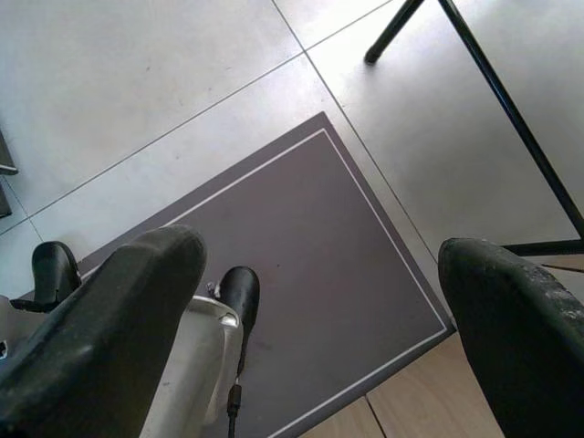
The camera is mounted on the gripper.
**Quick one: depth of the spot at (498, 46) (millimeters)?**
681 millimeters.

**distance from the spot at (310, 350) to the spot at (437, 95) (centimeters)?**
51 centimeters.

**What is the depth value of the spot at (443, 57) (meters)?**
0.66 meters.

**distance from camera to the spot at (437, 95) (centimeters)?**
66 centimeters.

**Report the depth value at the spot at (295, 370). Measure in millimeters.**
648 millimeters.

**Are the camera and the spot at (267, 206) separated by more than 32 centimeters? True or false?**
True.

